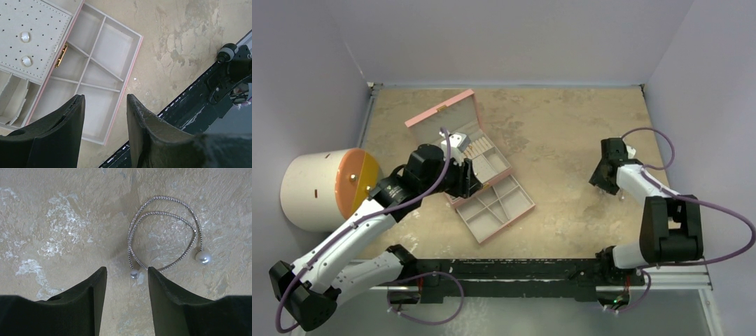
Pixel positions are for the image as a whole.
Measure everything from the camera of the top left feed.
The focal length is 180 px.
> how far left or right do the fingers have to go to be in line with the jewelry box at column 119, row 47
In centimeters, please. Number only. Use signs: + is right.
1.6
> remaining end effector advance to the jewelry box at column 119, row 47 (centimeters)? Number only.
19.7
